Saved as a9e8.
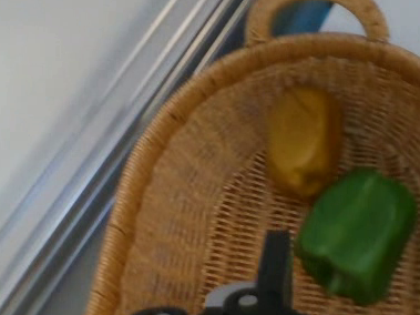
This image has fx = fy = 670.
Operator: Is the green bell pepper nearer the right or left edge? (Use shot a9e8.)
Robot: right
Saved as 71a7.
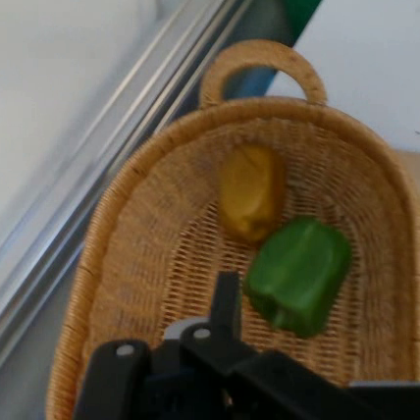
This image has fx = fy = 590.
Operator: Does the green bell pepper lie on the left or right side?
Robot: right
